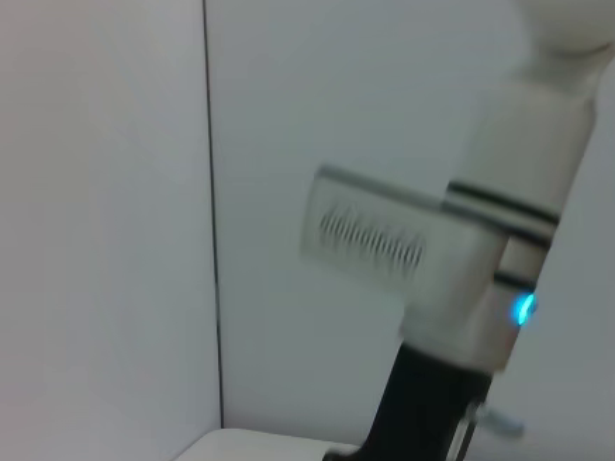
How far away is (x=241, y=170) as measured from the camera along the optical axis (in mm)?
831

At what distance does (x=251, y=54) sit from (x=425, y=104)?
6.68 inches

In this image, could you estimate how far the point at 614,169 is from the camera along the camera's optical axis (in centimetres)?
72.5

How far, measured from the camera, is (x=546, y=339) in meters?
0.772

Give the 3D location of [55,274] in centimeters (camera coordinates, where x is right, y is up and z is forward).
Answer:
(-18.2, -3.3, 63.2)

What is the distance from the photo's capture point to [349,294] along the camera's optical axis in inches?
32.40

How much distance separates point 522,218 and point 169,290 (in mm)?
439

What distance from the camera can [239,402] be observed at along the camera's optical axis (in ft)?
2.907

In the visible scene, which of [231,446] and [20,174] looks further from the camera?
[231,446]

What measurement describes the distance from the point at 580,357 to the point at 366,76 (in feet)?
1.049

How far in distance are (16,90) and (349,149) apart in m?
0.310

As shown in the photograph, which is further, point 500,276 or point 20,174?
point 20,174

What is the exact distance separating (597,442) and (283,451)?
296 millimetres

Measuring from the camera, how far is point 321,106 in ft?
2.604

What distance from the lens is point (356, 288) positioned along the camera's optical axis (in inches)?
32.30

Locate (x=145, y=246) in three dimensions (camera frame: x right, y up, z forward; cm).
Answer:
(-13.8, -1.4, 74.0)

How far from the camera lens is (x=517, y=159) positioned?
41.0 cm

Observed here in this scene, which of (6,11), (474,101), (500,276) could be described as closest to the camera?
(500,276)

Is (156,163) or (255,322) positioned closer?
(156,163)

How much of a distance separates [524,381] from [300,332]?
222 mm

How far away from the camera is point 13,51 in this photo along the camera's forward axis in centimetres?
58.4

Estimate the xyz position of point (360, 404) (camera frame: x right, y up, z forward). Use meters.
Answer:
(0.053, -0.173, 0.844)

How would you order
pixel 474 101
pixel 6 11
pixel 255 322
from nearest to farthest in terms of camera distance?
1. pixel 6 11
2. pixel 474 101
3. pixel 255 322
